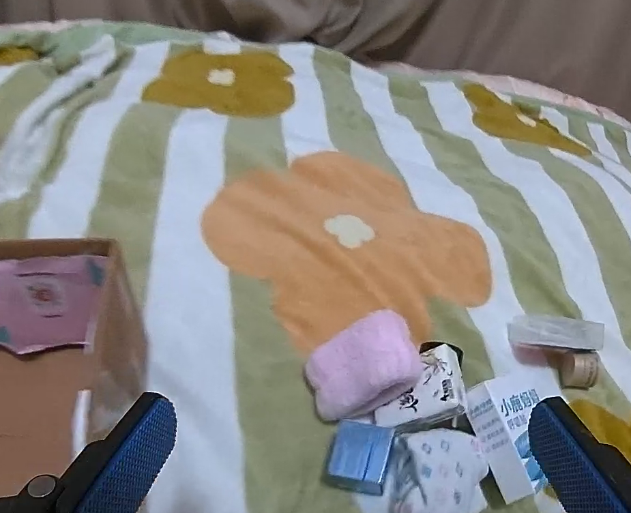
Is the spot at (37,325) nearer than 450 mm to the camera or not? Yes.
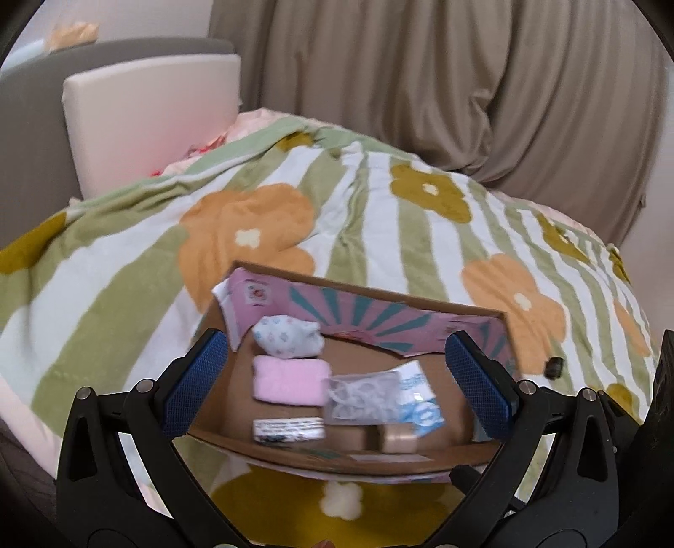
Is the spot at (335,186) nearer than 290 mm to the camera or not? No.
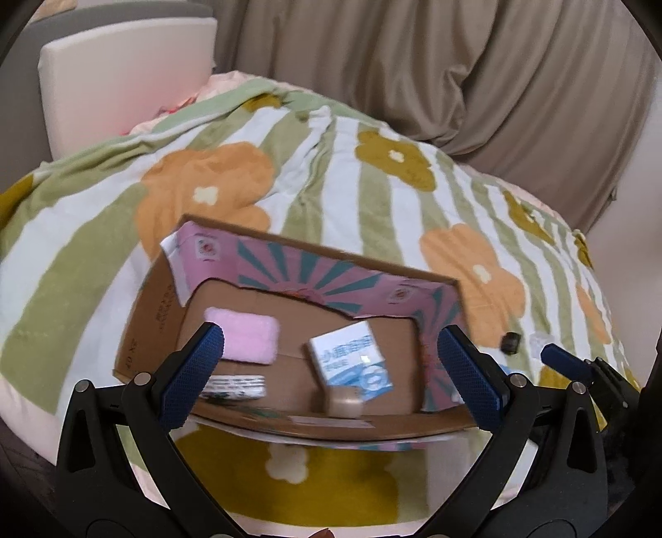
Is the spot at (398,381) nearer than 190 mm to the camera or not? No.
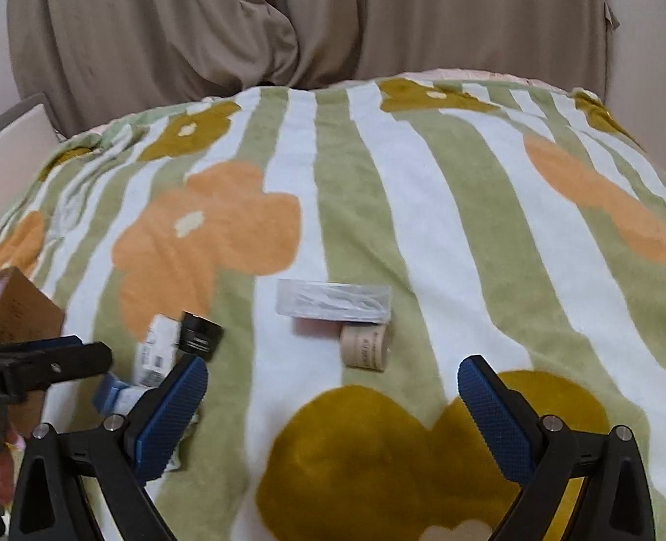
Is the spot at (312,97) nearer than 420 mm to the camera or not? No.
